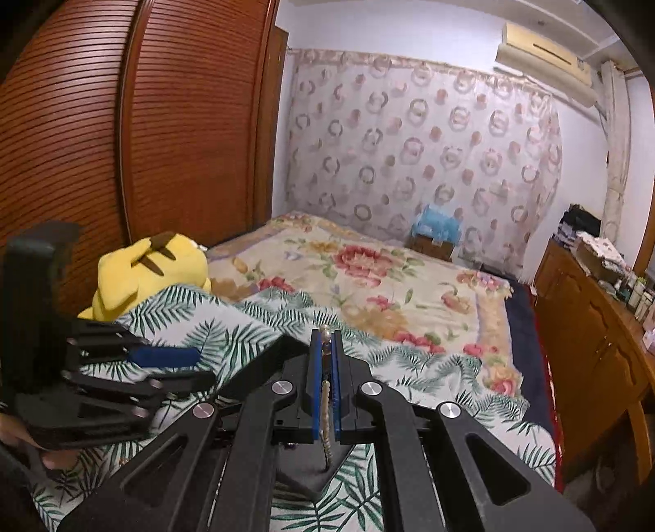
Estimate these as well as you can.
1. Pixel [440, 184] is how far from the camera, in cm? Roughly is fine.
171 centimeters.
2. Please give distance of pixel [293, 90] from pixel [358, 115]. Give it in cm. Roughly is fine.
66 centimeters.
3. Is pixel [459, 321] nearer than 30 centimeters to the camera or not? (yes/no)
No.
